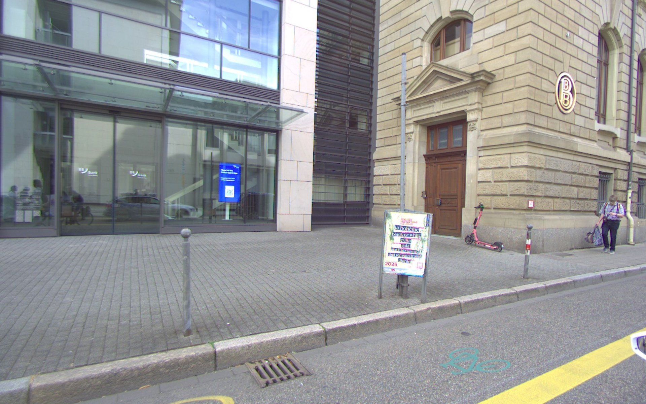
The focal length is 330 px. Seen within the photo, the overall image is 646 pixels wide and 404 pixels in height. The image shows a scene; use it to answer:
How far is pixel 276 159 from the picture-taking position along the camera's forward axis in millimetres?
11271

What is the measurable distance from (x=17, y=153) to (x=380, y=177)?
23.4m

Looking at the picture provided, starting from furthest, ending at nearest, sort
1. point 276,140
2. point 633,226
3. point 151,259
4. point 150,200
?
point 633,226 → point 276,140 → point 150,200 → point 151,259

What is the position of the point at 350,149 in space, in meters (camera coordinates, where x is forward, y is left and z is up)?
(13.87, -1.03, 2.20)

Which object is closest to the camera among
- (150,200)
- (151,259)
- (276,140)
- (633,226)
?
(151,259)

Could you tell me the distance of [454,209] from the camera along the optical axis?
11.6 m

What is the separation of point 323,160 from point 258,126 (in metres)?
3.20

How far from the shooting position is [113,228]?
30.6ft

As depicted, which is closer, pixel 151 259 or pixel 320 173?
pixel 151 259

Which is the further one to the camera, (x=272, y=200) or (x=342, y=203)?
(x=342, y=203)

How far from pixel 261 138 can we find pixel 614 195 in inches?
1043

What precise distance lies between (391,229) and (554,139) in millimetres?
8250

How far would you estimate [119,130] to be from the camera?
78.9 ft

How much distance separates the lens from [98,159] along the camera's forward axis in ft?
77.1

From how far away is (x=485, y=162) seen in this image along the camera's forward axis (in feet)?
33.2

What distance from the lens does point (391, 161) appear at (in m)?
13.4

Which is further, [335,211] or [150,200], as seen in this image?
[335,211]

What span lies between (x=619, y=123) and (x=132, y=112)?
1713 centimetres

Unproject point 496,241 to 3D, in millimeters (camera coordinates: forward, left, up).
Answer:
(9180, -4751, -998)

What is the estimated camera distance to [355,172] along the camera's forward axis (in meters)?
14.1

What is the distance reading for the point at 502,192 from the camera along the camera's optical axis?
978cm

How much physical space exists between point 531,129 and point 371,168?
6202 mm

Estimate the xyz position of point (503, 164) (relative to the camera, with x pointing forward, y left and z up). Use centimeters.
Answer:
(974, -522, 112)
